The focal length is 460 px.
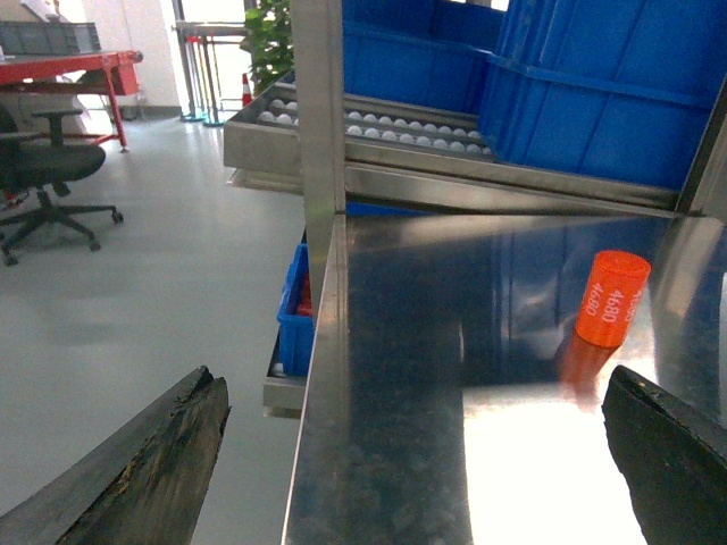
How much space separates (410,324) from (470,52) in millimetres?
925

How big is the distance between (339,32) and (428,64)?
63.0 cm

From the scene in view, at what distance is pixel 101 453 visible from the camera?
70 mm

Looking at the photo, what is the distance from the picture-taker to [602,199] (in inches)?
30.69

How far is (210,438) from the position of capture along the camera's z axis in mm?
94

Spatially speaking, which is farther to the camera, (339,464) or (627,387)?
(339,464)

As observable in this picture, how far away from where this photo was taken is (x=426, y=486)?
1.015 ft

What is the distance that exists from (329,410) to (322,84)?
45.8cm

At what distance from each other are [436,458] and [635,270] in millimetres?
247

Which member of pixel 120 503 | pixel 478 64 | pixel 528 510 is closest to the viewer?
pixel 120 503

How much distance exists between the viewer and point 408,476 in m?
0.316

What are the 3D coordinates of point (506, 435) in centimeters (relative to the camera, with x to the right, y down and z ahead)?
(10.2, 11.8, 35.0)

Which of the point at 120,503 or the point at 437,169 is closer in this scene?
the point at 120,503

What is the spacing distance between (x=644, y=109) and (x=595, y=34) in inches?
5.93

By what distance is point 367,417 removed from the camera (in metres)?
0.364

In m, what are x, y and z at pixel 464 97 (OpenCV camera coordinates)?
(0.238, -0.490, 1.205)

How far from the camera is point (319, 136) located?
66.8cm

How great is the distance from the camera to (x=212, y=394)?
0.093m

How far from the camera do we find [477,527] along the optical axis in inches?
11.22

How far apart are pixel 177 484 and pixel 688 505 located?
87mm

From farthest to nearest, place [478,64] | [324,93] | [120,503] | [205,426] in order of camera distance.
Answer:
[478,64]
[324,93]
[205,426]
[120,503]

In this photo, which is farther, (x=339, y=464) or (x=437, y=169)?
(x=437, y=169)

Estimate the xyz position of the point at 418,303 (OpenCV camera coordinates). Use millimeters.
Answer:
(50, 24, 511)
